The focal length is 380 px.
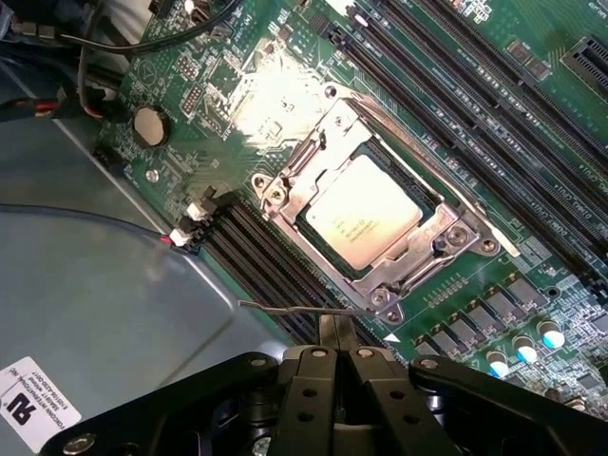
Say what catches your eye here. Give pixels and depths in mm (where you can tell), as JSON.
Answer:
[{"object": "coin battery", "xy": [148, 125], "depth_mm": 199}, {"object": "thin wire lever", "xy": [317, 310]}, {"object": "cpu", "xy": [363, 211], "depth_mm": 166}, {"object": "green motherboard", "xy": [204, 123], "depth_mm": 192}]

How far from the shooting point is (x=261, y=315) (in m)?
0.21

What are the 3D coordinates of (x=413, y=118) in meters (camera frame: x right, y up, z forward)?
(0.045, 0.047, 0.153)

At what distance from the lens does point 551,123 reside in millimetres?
132

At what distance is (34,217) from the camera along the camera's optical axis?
17.2 centimetres

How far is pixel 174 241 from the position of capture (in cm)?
20.0

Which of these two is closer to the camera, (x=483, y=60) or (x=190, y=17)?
(x=483, y=60)

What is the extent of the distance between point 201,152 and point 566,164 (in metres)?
0.16

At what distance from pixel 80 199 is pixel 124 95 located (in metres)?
0.06

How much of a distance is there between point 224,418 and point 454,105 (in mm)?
134

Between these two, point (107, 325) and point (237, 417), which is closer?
point (237, 417)

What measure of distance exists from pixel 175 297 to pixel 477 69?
0.559 ft

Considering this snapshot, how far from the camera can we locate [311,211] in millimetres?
176

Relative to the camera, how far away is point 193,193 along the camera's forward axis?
20.9 centimetres

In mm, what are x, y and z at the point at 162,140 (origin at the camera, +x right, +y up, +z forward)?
(-76, 50, 200)

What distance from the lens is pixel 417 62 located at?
0.14 meters

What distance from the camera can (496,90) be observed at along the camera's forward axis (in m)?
0.14

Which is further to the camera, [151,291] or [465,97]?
[151,291]
